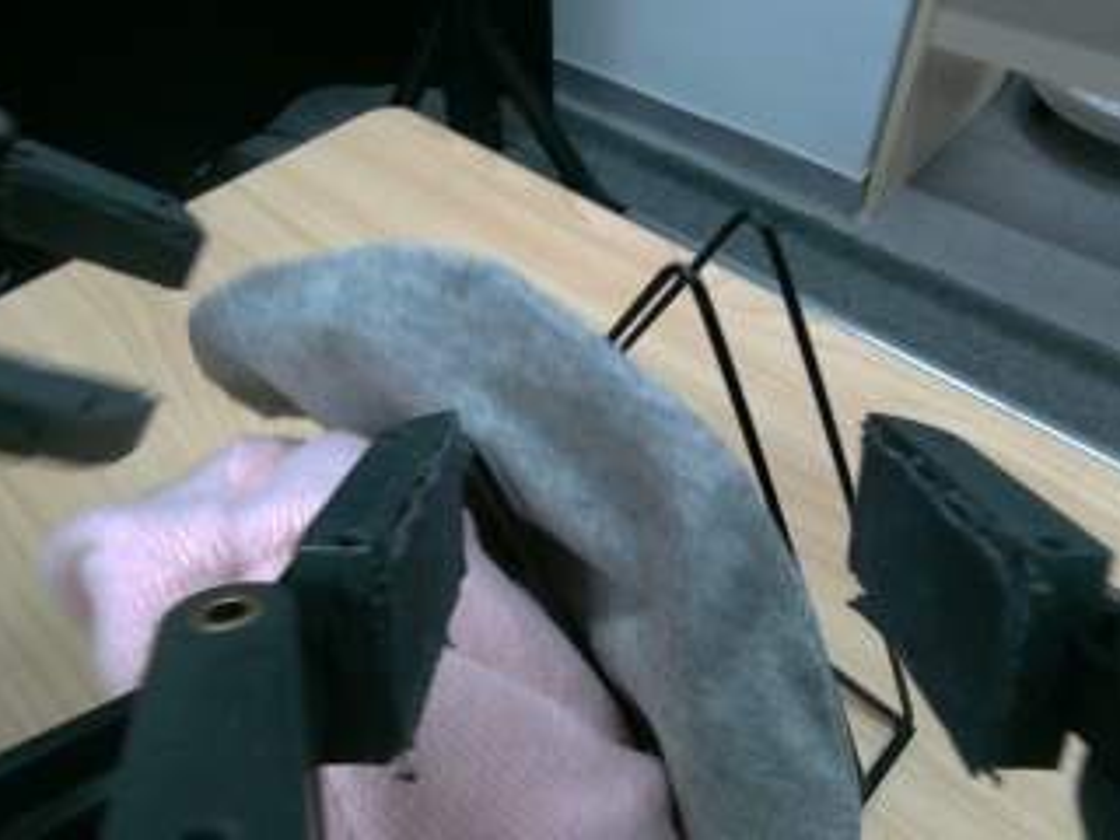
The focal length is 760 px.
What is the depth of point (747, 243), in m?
1.37
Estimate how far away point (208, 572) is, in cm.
10.2
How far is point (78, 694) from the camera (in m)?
0.29
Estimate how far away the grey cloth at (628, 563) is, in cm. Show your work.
Physical size ≈ 14.2 cm
Opposite edges: (310, 259), (857, 781)
Size in the image = √((857 - 310)² + (781 - 259)²) = 756 px
Depth = focal length · physical size / size in the image = 760 · 14.2 / 756 = 14.3 cm
